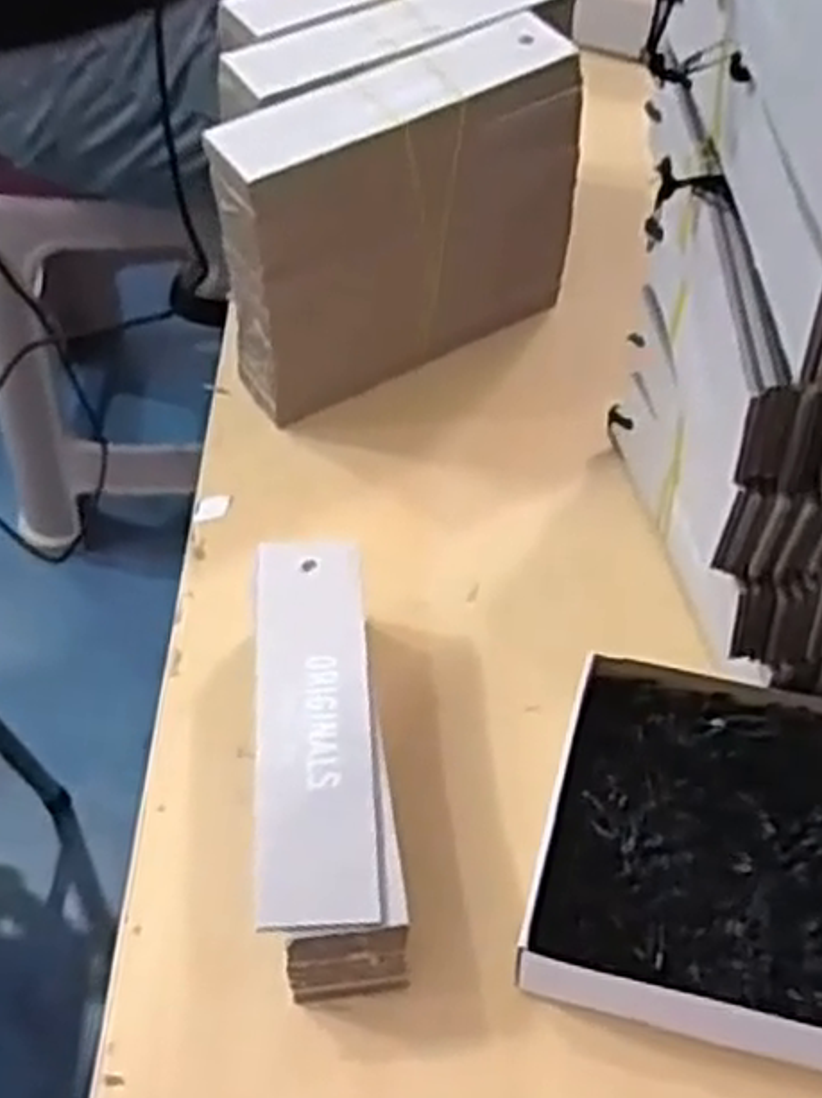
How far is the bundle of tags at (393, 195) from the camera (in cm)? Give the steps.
Edges: (226, 276), (581, 146)
Physical span ≈ 13.5 cm
Apparent span = √((581 − 226)² + (276 − 146)²) = 378 px
Focal length ≈ 1260 px
Distance = focal length × physical span / apparent span = 1260 × 13.5 / 378 = 45.0 cm
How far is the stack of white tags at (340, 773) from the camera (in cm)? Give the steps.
Edges: (282, 544), (343, 997)
Physical span ≈ 13.2 cm
Apparent span = √((343 − 282)² + (997 − 544)²) = 457 px
Distance = focal length × physical span / apparent span = 1260 × 13.2 / 457 = 36.4 cm
